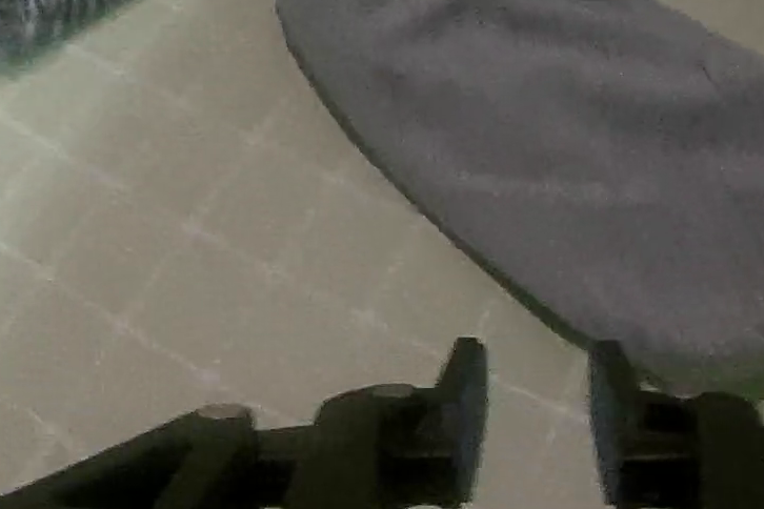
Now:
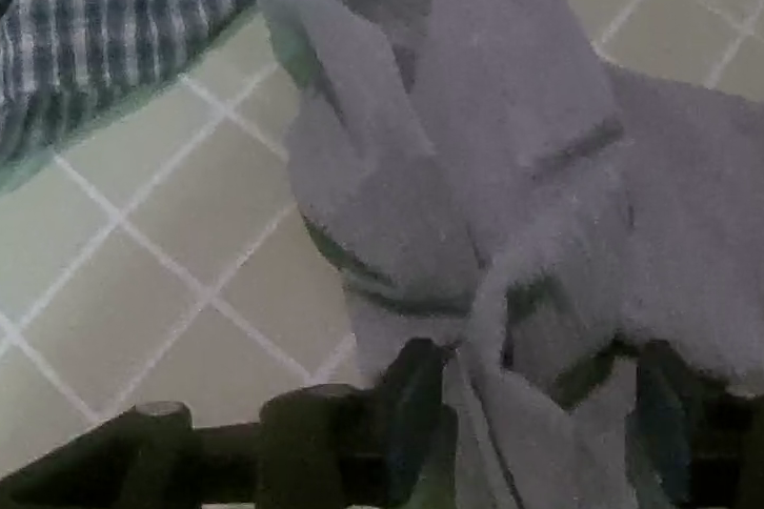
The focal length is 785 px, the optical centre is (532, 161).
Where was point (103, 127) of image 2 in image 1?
[99, 25]
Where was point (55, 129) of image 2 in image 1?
[67, 27]
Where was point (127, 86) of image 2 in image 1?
out of view
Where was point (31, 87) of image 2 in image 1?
out of view
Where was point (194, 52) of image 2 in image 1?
out of view
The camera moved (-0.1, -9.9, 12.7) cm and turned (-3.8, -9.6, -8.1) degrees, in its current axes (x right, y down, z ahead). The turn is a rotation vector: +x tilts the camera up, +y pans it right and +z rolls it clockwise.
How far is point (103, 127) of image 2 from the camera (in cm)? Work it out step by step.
Match in image 1: (99, 25)
Lens distortion: too large to triangulate
Depth ≈ 21.9 cm
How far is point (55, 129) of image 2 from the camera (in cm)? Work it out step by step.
Match in image 1: (67, 27)
Lens distortion: too large to triangulate
Depth ≈ 20.9 cm
